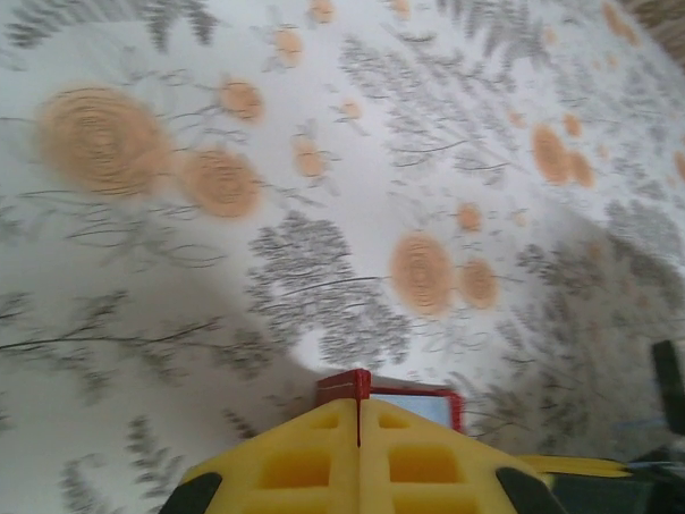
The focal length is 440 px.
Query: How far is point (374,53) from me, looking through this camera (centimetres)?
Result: around 23.9 centimetres
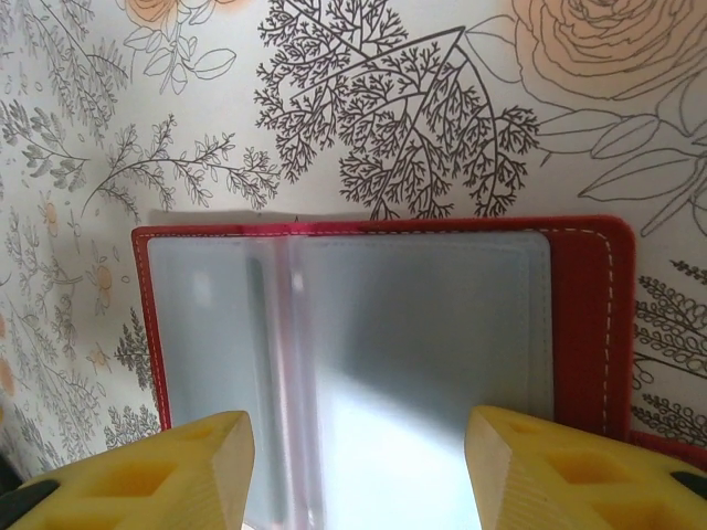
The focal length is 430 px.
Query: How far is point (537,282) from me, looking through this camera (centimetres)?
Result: around 8.6 centimetres
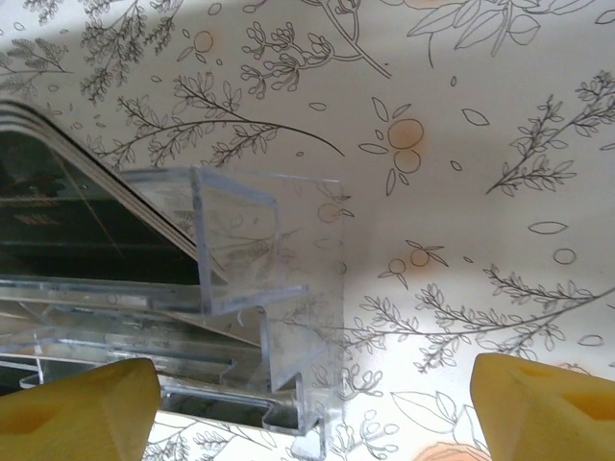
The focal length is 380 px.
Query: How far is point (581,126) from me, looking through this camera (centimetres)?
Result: around 12.1 centimetres
